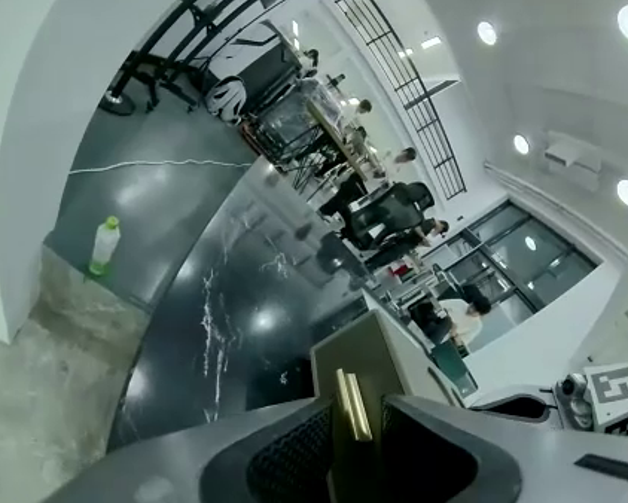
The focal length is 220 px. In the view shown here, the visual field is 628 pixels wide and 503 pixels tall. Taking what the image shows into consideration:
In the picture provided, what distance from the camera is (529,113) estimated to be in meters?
3.766

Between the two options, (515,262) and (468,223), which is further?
(468,223)

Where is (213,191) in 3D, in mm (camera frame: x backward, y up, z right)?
(-1377, 378, -622)

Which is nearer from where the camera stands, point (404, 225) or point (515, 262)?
point (404, 225)

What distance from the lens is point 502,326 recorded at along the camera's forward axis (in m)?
3.745

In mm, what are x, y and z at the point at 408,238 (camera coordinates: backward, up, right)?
(-3359, 229, 1480)

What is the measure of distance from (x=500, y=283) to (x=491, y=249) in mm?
1207

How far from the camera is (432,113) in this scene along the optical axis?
17.901ft

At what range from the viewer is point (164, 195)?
100.7cm

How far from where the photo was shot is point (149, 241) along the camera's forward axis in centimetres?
81.2

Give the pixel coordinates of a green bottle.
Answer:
[104, 246]

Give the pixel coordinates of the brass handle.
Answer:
(350,404)

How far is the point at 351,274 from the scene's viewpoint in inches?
17.79

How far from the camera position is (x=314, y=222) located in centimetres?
45.8

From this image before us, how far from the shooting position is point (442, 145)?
5.883 meters

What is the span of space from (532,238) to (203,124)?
7287 mm

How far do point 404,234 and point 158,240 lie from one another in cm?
332.2

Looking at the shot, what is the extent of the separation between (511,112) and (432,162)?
108.33 inches

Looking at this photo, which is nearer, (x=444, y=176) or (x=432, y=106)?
(x=432, y=106)
